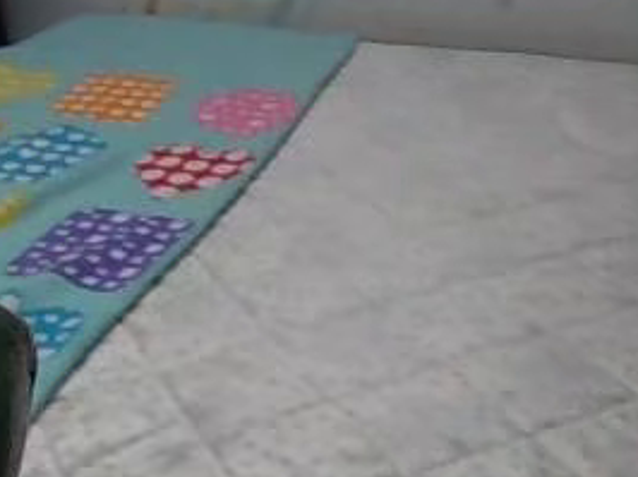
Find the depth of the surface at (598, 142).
109.6 centimeters.
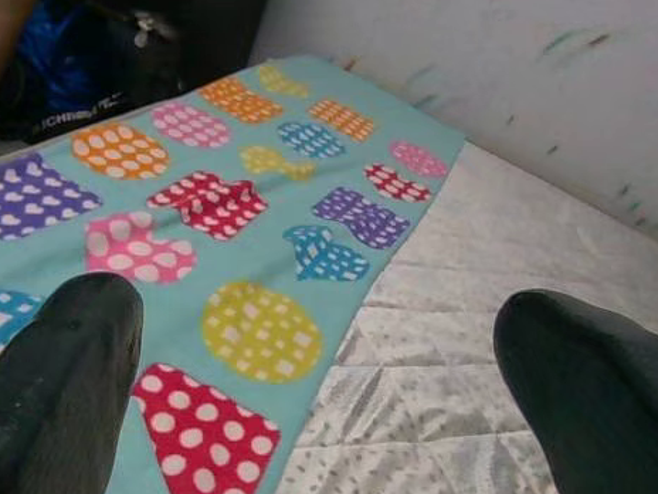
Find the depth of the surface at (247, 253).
70.6 centimeters.
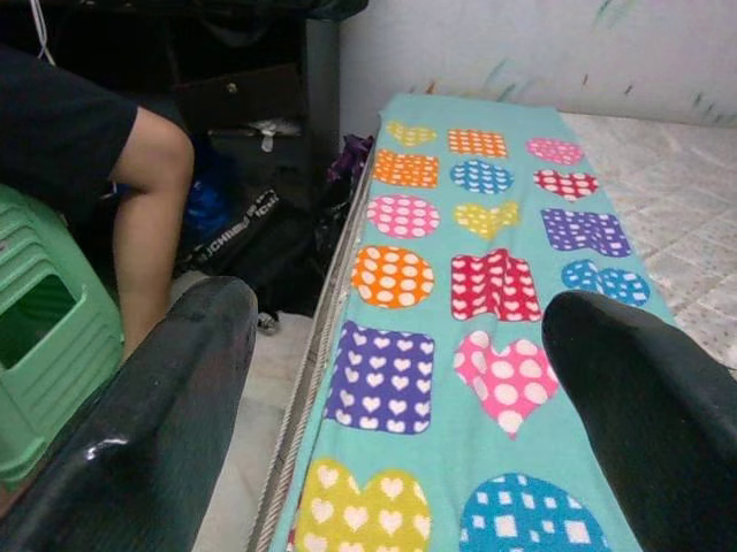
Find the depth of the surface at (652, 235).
81.6 centimeters.
